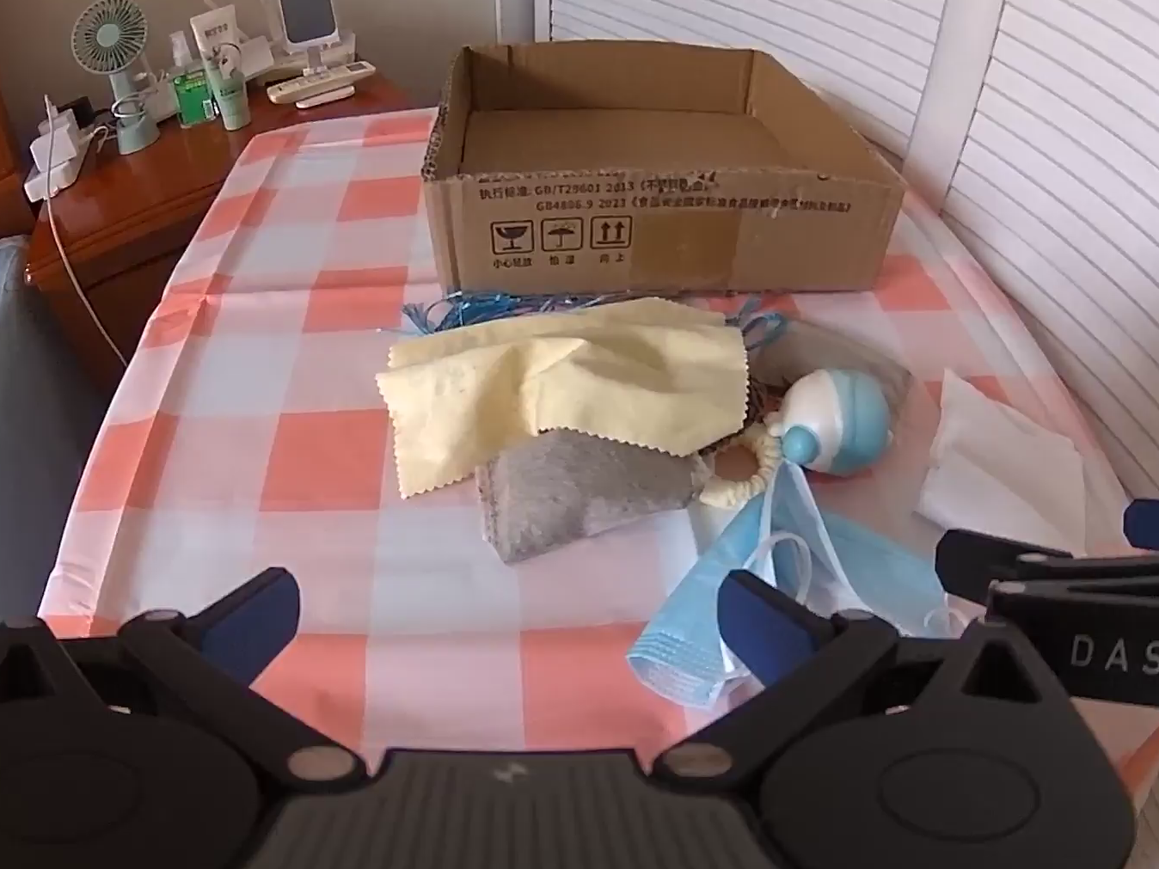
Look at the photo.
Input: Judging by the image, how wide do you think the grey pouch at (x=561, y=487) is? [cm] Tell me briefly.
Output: That'd be about 4.0 centimeters.
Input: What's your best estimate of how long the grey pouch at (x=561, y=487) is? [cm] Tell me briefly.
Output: Around 7.6 centimeters long.
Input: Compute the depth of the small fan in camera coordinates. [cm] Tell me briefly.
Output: The depth is 55.8 centimeters.
